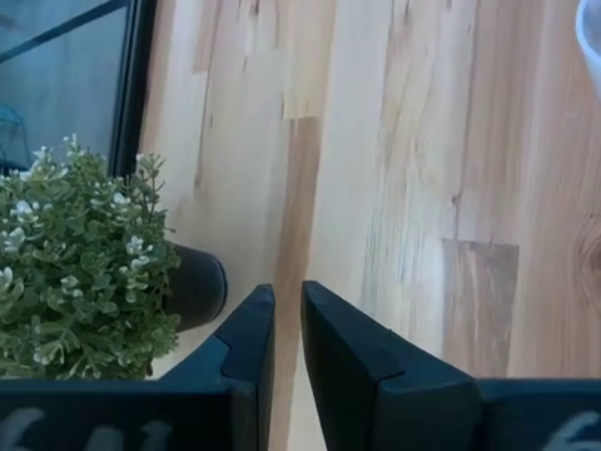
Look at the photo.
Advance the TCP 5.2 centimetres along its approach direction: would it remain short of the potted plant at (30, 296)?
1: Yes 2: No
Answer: 1
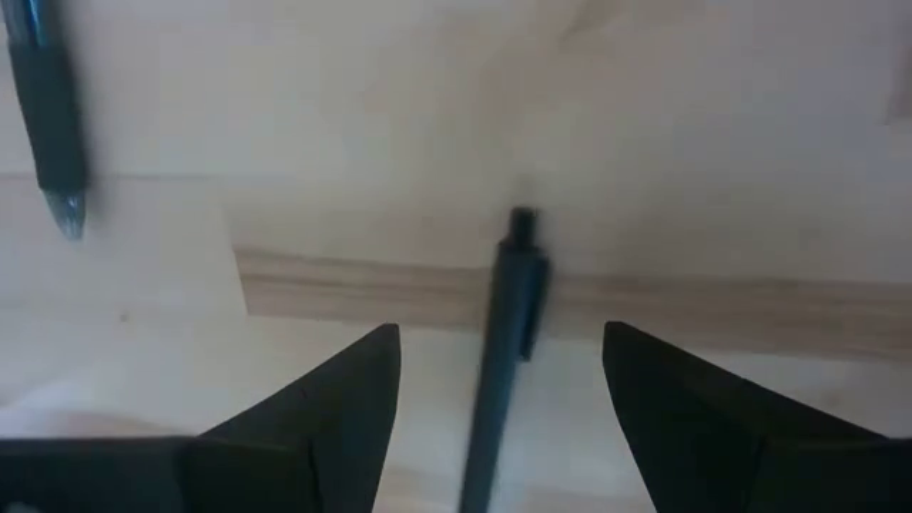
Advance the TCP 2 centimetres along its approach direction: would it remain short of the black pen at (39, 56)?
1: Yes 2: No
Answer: 1
